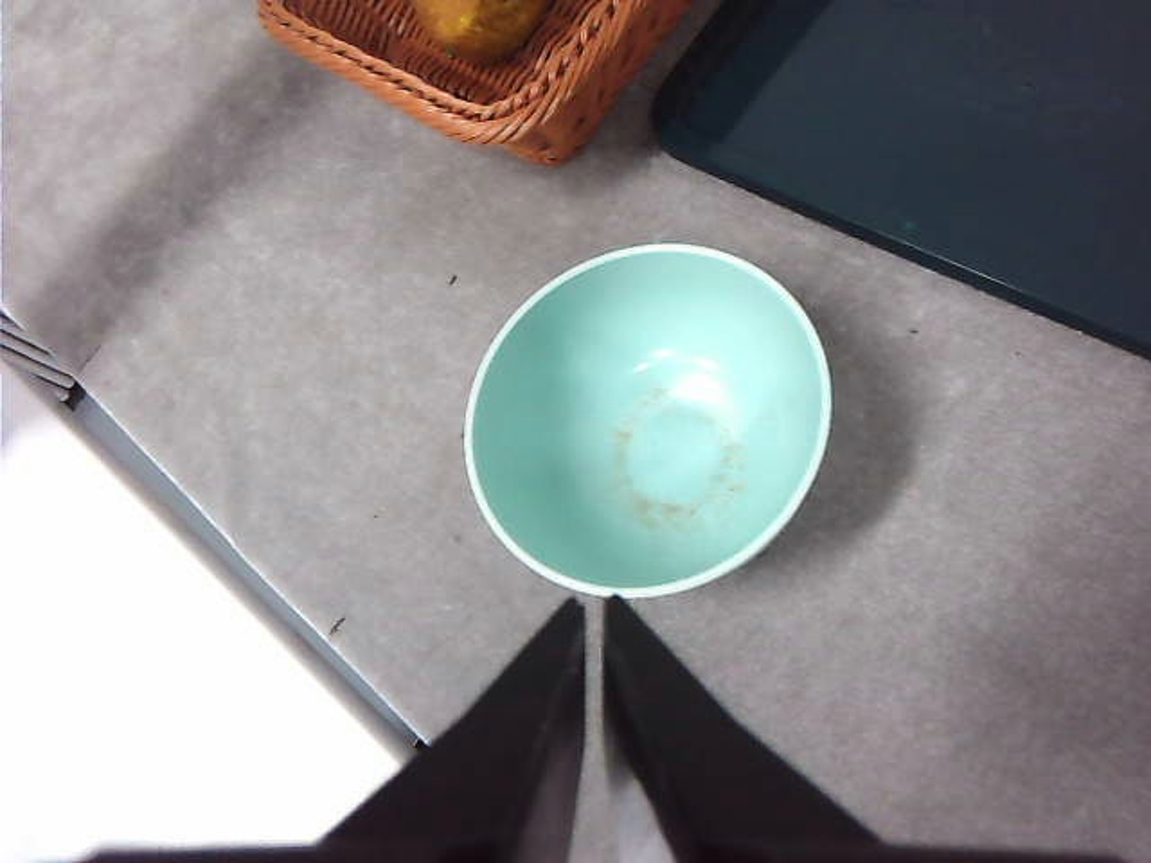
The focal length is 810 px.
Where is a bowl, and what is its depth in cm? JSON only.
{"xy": [650, 421], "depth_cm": 31.1}
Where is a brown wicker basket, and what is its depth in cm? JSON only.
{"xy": [536, 103], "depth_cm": 30.6}
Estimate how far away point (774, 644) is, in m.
0.274
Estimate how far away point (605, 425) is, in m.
0.310
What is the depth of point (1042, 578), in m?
0.255
